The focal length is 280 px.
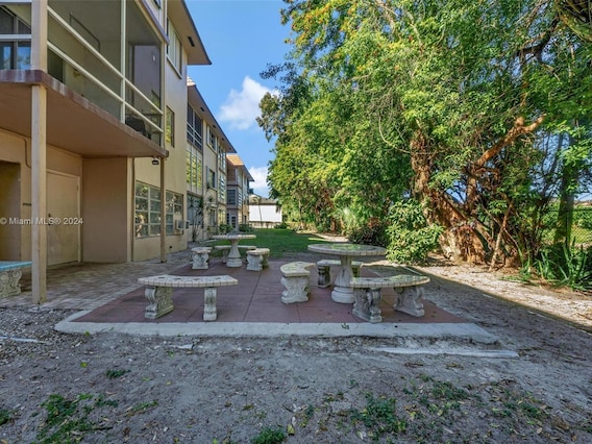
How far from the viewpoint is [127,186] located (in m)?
7.62

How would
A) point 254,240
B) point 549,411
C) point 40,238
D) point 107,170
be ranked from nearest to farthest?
1. point 549,411
2. point 40,238
3. point 107,170
4. point 254,240

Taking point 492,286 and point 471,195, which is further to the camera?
point 471,195

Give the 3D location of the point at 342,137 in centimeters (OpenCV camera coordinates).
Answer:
(169, -315, 1059)

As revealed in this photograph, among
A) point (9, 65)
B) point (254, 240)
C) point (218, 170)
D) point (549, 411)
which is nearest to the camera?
point (549, 411)

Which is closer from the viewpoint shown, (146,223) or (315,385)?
(315,385)

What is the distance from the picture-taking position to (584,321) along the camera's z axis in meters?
4.25

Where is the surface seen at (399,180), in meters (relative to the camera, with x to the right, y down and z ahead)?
(3.33, -1.33, 9.31)

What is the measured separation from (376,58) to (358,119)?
2127mm

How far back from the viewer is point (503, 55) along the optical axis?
5433 mm

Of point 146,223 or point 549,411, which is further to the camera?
point 146,223

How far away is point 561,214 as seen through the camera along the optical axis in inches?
277

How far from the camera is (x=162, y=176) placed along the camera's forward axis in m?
7.79

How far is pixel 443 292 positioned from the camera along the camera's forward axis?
18.0 feet

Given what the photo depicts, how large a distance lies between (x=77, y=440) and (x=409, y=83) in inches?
302

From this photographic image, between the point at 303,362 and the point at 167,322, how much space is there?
5.88 feet

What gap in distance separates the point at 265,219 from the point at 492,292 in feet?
140

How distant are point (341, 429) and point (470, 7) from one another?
6.41m

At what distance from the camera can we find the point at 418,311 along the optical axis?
12.6 ft

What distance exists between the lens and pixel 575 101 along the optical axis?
4.79 m

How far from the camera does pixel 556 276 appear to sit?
6.78 metres

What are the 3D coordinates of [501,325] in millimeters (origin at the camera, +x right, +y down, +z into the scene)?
(2686, 1358, 3841)

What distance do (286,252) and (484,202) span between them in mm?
6323
